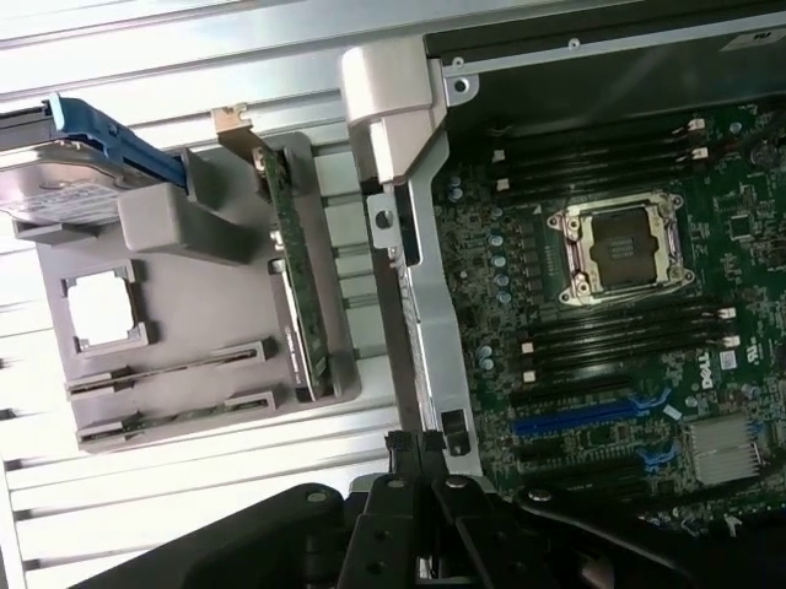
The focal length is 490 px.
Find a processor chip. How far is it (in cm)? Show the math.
Pixel: (623, 257)
Opposite edges: (566, 256), (678, 239)
Apparent size = √((678 − 566)² + (256 − 239)²) = 113 px
Actual size ≈ 8.4 cm
Depth = focal length × actual size / apparent size = 490 × 8.4 / 113 = 36.4 cm
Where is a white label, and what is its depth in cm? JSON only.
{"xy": [727, 356], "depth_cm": 35.9}
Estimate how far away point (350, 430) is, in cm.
37.2
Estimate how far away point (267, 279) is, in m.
0.360
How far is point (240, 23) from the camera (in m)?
0.369
